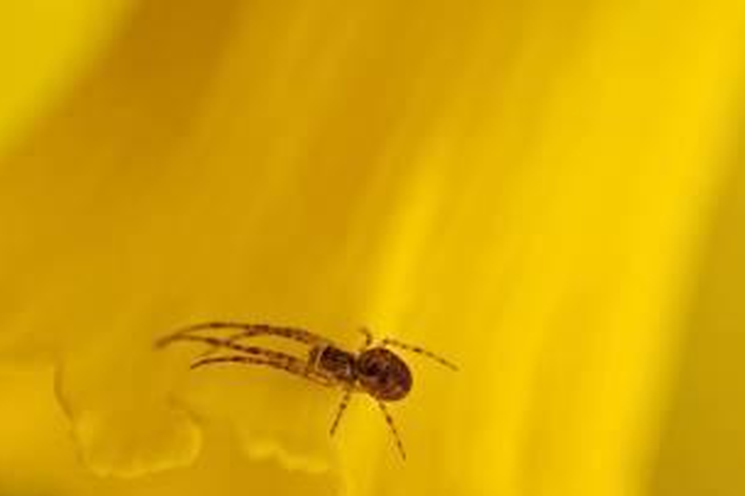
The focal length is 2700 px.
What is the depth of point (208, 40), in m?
0.110
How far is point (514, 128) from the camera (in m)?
0.109
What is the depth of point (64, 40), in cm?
11.1
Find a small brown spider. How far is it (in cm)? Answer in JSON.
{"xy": [316, 362], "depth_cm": 11.0}
